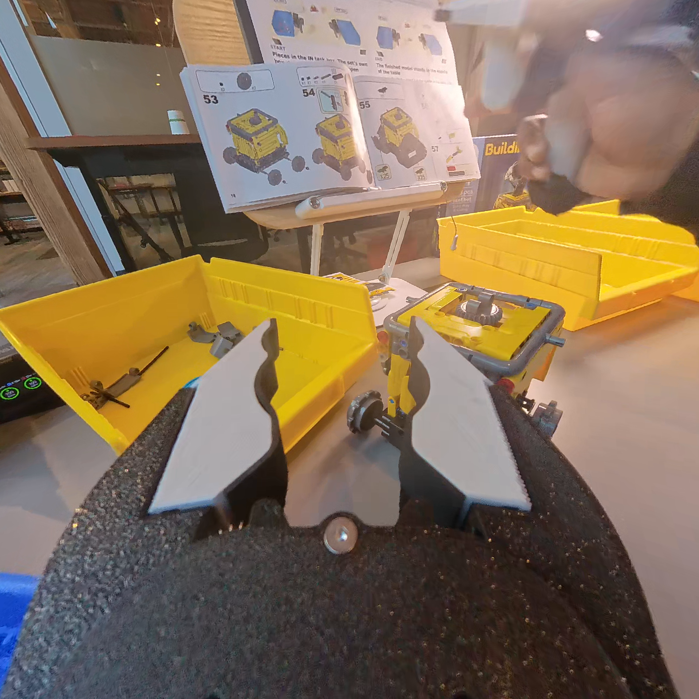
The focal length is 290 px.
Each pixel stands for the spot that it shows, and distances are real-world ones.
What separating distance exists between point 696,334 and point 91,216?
3.64 m

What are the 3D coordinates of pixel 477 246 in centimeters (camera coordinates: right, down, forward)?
(20.2, -16.3, 46.2)

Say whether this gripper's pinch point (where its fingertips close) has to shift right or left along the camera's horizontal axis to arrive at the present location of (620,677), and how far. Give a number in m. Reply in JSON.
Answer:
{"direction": "right", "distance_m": 0.036}

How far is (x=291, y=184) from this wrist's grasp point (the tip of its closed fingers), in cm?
22.8

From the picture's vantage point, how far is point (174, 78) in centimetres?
286.9

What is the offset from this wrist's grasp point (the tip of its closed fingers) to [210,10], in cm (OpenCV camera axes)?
(-13.3, -31.1, 12.8)

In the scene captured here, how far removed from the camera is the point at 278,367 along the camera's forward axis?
343mm

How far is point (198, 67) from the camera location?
0.901ft

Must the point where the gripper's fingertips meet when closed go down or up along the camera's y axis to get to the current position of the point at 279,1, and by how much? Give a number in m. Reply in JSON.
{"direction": "up", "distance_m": 0.349}

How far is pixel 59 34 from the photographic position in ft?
8.45

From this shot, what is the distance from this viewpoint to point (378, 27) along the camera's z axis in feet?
1.17

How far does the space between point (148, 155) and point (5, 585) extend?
67.50 inches

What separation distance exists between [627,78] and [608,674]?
0.751 ft

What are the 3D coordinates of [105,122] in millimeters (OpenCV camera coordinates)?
(-2221, -2068, 2672)

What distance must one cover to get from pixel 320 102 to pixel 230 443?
1.209ft

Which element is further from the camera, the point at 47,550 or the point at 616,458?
the point at 616,458

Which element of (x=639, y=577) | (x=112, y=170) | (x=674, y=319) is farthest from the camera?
(x=112, y=170)

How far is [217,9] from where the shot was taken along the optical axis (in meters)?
0.28

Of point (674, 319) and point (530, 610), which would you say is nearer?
point (530, 610)

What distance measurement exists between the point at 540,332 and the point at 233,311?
1.193 ft

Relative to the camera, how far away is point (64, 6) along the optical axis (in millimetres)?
2656

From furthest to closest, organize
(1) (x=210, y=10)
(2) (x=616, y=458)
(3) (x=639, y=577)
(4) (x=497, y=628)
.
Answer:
(1) (x=210, y=10) > (2) (x=616, y=458) > (3) (x=639, y=577) > (4) (x=497, y=628)

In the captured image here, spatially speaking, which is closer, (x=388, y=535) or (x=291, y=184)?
(x=388, y=535)

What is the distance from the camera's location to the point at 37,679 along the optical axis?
4.0 cm

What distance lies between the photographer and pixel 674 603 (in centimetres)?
15.0

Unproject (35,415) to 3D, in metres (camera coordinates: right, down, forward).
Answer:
(-0.323, 0.068, 0.302)

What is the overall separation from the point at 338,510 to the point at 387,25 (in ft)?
1.77
